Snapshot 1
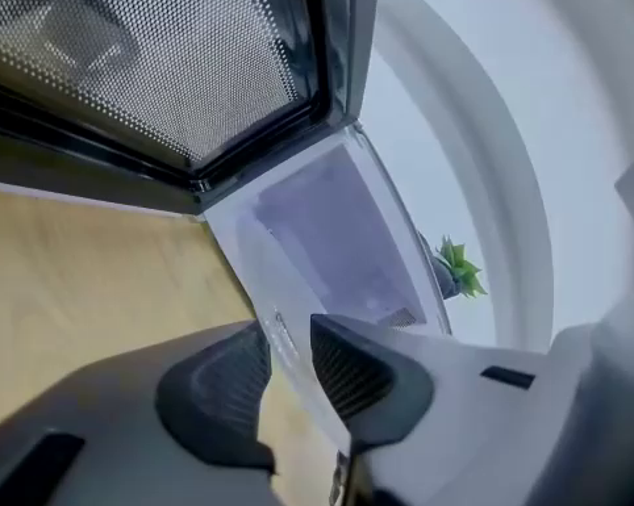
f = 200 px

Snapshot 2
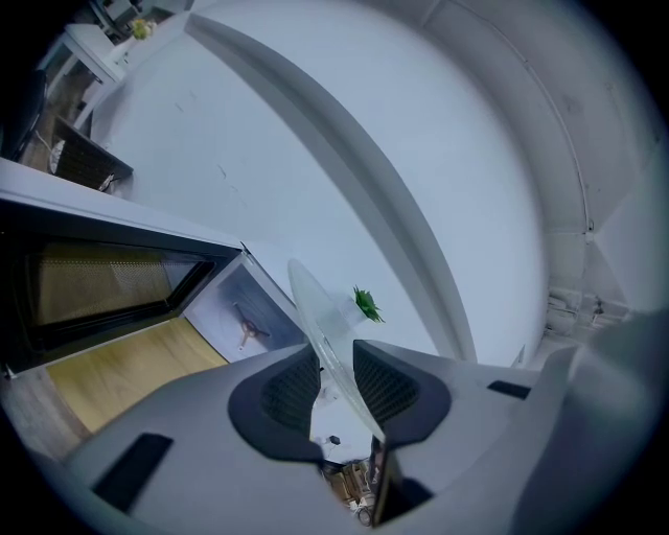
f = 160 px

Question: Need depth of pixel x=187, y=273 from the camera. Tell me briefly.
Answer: Depth: 21.8 cm.

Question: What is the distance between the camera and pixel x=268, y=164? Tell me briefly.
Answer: Close to 54.7 cm.

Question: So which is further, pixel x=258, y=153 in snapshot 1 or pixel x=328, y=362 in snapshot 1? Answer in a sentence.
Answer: My answer is pixel x=258, y=153 in snapshot 1.

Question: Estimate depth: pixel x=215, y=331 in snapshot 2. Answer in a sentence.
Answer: Its depth is about 32.0 cm.

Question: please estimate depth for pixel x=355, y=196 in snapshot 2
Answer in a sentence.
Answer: The camera is 62.4 cm from pixel x=355, y=196 in snapshot 2.

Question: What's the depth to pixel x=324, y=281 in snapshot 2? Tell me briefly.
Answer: About 63.9 cm.

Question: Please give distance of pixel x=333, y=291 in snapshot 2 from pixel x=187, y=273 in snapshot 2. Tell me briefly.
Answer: 50.8 cm or so.

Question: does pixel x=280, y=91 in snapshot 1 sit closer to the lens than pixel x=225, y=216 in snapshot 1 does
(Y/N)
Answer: Y

